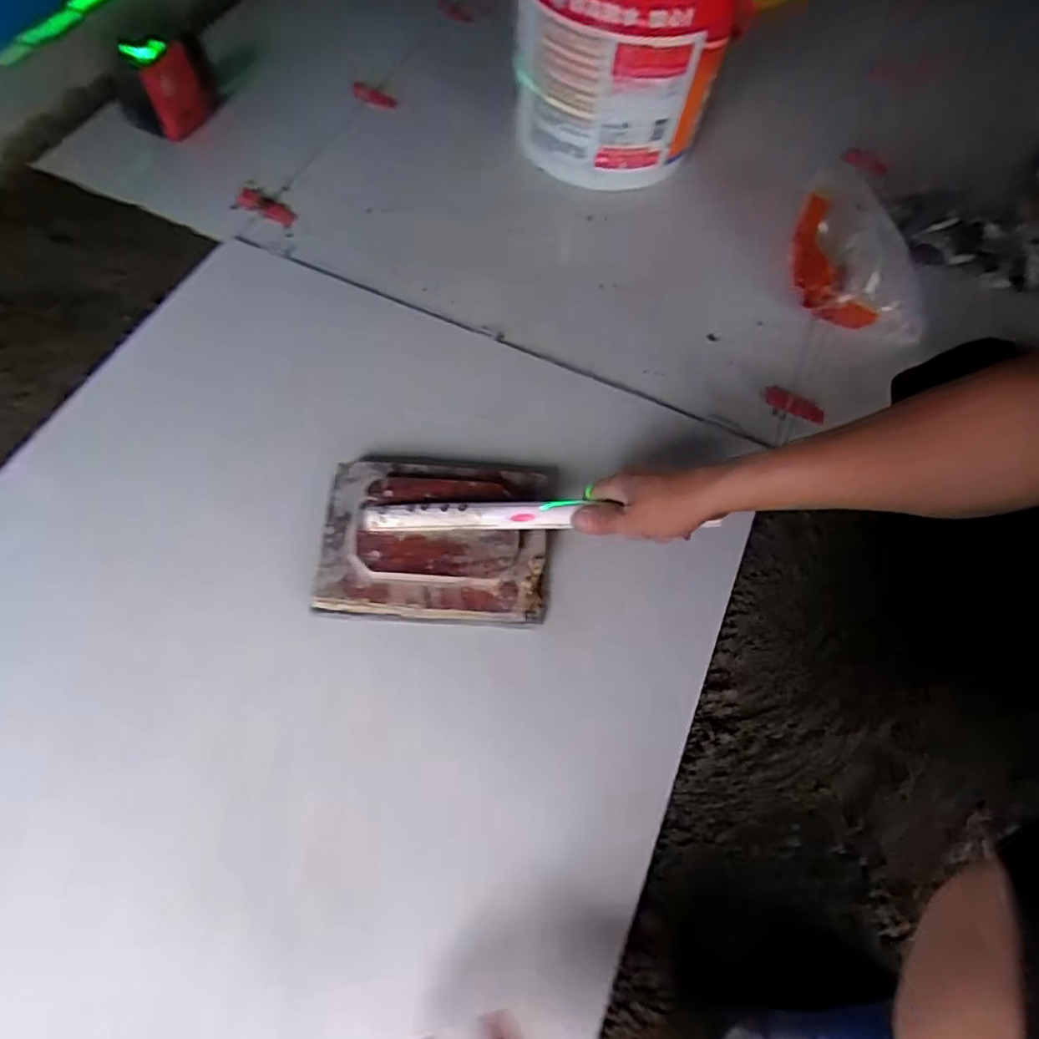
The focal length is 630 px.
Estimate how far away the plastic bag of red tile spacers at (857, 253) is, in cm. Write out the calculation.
Opposite edges: (821, 172), (907, 345)
Actual span: about 25.9 cm
Span in the image = sqrt((907 - 821)^2 + (345 - 172)^2) = 193 px
Depth = focal length * actual span / span in the image = 630 * 25.9 / 193 = 84.5 cm
